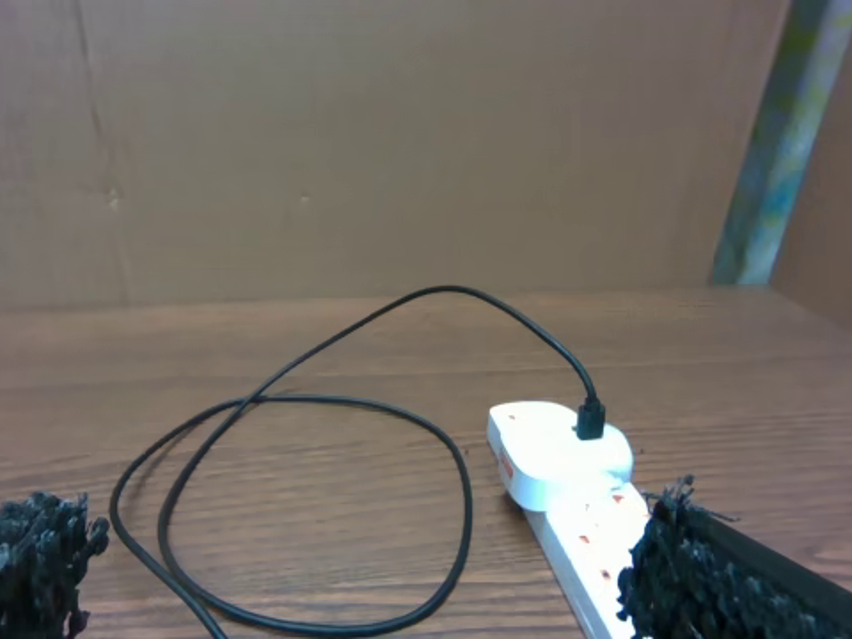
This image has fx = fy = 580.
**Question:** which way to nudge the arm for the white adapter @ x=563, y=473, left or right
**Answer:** right

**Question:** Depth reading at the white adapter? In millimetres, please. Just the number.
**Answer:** 306

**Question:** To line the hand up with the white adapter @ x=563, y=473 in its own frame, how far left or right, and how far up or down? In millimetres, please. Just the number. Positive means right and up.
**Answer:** (103, -132)

